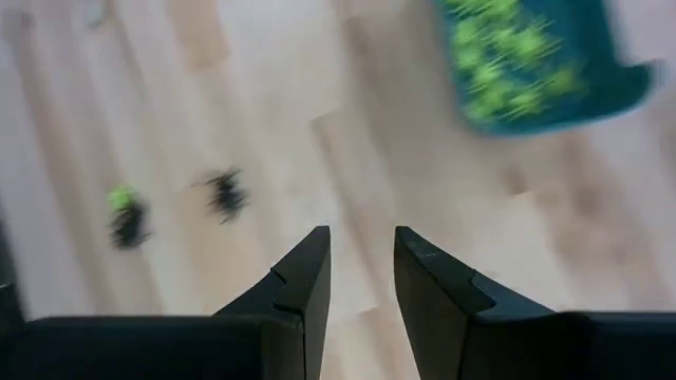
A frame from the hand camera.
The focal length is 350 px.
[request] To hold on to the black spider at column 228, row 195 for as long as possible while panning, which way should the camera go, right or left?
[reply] left
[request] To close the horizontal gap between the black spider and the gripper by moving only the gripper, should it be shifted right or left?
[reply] left
